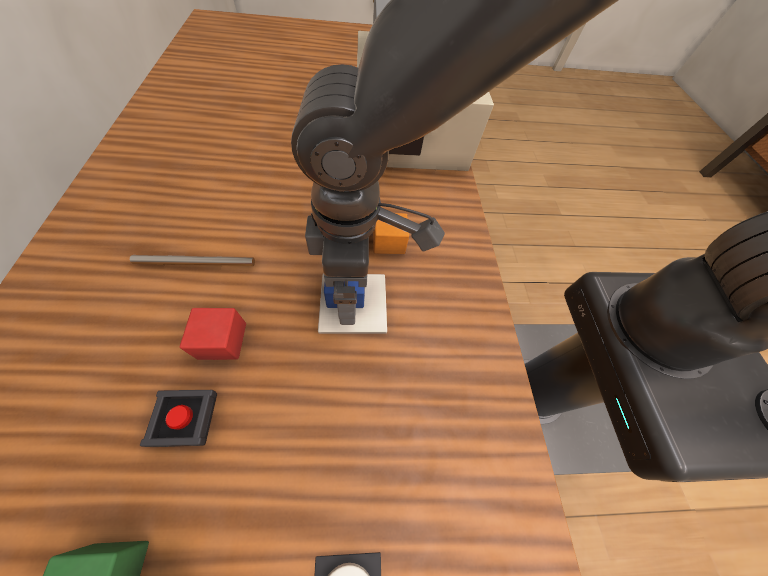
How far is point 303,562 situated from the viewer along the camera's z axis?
1.021 feet

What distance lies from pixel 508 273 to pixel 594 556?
1.120 m

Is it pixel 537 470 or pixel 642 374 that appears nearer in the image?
pixel 537 470

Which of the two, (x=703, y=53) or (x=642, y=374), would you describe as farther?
(x=703, y=53)

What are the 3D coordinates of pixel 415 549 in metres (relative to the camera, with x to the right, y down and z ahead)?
(0.034, 0.281, 0.324)

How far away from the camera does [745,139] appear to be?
6.215 ft

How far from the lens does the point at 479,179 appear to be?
6.295ft

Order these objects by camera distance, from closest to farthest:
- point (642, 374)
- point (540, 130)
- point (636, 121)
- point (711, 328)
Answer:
point (711, 328) < point (642, 374) < point (540, 130) < point (636, 121)

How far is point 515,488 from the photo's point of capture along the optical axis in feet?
1.179

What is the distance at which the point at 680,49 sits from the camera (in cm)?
271.9

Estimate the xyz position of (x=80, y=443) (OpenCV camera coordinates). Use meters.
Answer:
(-0.349, 0.179, 0.347)

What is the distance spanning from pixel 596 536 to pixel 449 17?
149.3 cm

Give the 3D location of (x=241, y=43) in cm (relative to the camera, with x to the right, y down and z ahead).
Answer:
(-40.0, -68.7, 84.7)

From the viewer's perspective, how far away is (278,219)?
53.8 centimetres

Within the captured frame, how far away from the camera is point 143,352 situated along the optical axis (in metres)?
0.404

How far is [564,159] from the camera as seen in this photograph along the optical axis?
209.8cm

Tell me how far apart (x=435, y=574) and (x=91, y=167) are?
83.6 centimetres

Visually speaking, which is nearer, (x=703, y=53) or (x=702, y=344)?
(x=702, y=344)

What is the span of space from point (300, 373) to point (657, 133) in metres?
3.272

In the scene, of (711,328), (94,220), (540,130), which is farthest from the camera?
(540,130)

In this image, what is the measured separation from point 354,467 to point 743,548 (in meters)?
1.615

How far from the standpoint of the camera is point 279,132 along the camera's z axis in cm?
66.2

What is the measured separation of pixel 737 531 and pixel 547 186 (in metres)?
1.759
